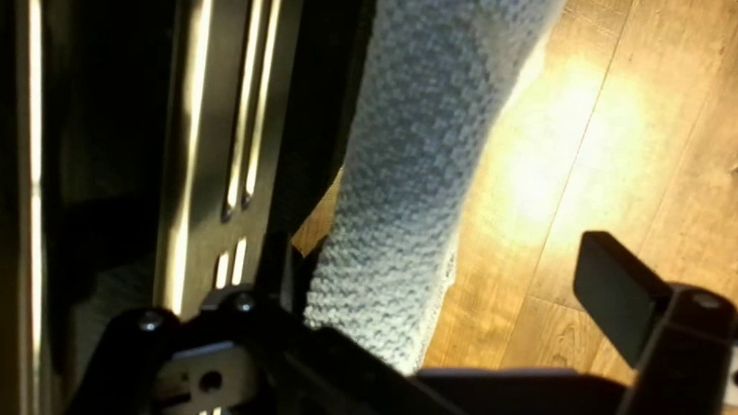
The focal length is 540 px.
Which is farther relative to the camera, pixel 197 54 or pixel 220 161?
pixel 220 161

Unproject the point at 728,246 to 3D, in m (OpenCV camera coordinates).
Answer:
(0.608, 0.066, 0.954)

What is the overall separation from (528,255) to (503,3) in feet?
3.171

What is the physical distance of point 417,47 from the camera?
13.2 cm

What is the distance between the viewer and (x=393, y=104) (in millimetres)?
138

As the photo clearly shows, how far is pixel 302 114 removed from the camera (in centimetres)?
20.7

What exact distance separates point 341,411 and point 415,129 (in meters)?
0.077

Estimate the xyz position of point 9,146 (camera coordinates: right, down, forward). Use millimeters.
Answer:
(-64, -11, 92)

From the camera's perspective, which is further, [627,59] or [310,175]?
[627,59]

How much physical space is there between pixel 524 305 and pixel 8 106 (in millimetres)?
1079

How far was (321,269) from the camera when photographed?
16.6 cm

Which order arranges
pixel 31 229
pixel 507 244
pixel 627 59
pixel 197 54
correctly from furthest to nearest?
pixel 507 244
pixel 627 59
pixel 197 54
pixel 31 229

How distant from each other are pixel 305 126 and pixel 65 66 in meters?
0.120

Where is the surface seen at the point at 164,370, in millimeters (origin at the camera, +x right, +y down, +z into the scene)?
(-38, 30, 98)

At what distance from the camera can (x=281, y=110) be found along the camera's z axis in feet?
0.644

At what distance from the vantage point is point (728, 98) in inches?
34.96

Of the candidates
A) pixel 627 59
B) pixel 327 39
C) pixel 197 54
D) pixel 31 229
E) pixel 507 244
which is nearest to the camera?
pixel 31 229

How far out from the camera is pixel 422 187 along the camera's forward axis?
142 mm

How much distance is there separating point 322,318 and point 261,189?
0.195ft

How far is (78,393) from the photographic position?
0.289 feet

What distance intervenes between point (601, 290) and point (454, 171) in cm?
5.4

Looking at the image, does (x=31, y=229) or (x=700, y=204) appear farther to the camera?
(x=700, y=204)

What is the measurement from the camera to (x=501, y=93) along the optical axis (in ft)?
0.477
